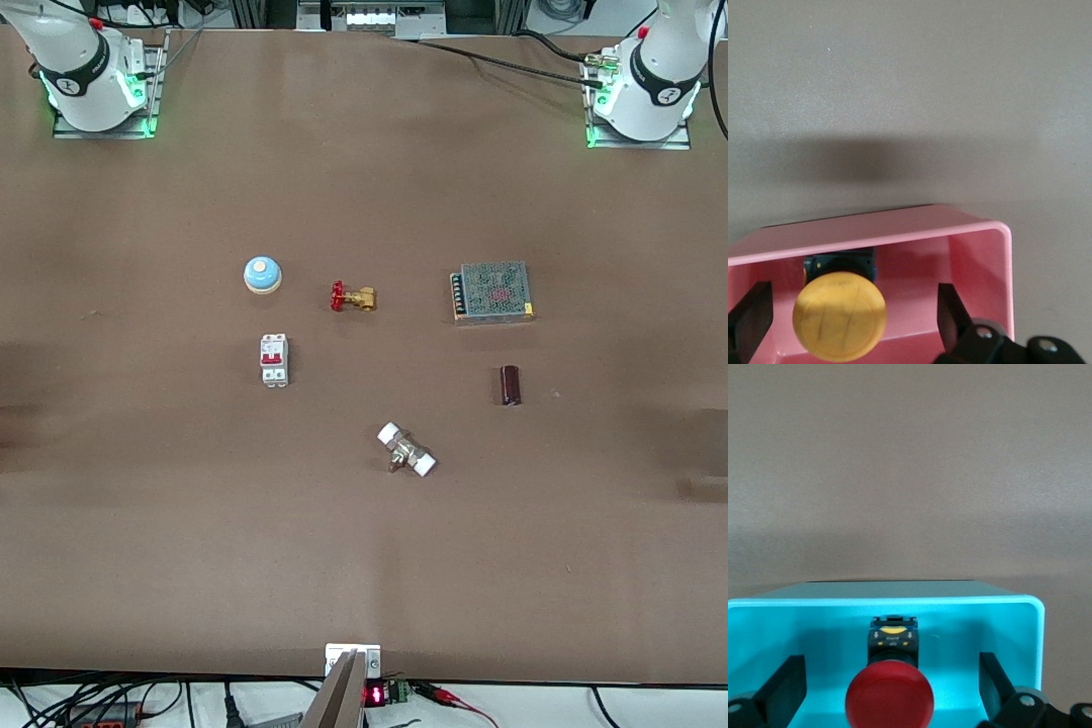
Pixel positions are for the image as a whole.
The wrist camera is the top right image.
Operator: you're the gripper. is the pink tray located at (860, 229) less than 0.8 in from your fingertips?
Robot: No.
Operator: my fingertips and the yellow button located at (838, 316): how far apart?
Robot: I'd put it at 4.2 cm.
